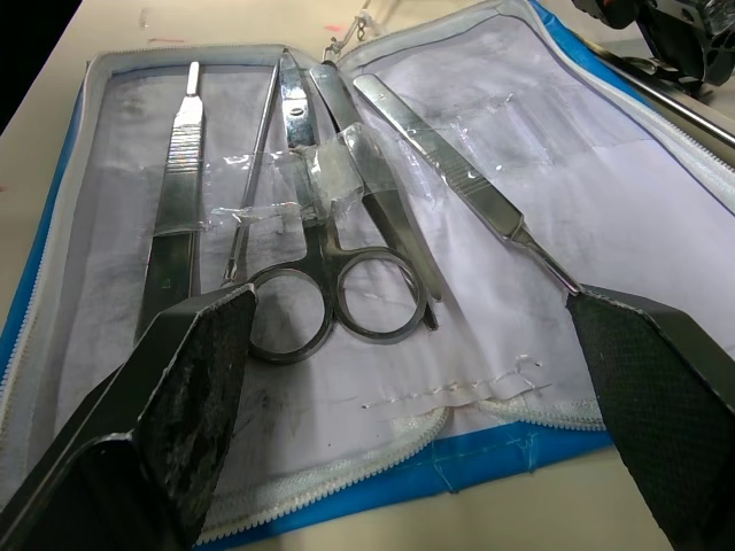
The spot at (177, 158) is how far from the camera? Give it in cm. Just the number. 12.4
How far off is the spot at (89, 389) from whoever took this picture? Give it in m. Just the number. 0.083
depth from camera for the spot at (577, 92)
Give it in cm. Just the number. 13.8
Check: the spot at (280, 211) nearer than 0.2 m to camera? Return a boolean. True
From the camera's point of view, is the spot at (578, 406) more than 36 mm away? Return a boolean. True
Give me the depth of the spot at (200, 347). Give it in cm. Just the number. 6.8
